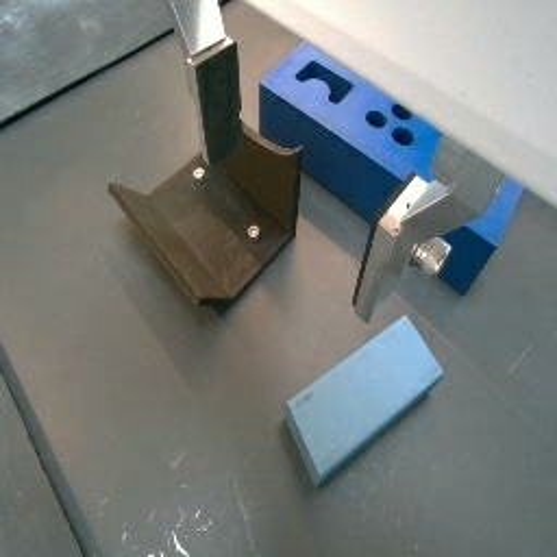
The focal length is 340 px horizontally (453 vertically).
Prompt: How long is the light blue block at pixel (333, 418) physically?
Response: 0.101 metres.

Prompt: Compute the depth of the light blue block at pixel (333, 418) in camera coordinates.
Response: 0.210 metres.

